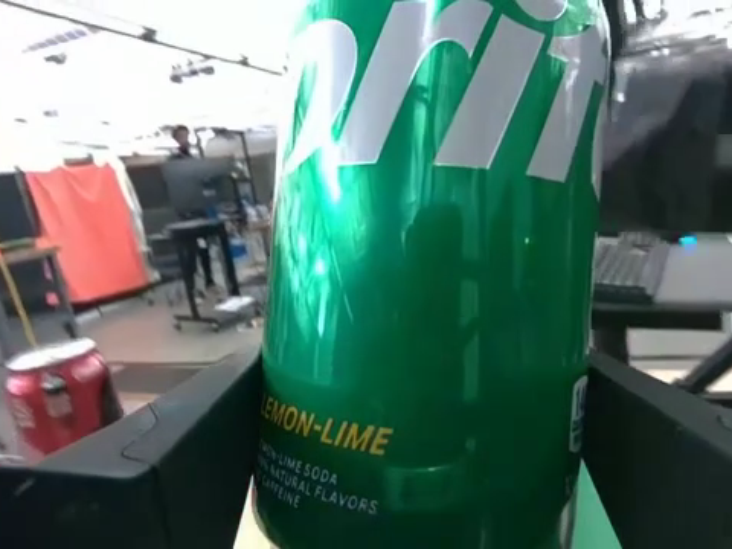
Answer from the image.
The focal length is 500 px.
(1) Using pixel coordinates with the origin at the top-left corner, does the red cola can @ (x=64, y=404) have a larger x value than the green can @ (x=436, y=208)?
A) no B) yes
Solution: A
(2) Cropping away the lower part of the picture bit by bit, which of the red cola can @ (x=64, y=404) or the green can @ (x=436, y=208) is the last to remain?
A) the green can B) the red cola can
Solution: A
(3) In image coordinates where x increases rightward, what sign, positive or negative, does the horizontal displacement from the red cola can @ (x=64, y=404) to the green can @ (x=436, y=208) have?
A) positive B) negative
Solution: A
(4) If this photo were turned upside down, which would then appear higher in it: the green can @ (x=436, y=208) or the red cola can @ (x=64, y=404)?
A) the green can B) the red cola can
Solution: B
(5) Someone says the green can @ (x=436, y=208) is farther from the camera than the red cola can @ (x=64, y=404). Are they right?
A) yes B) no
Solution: B
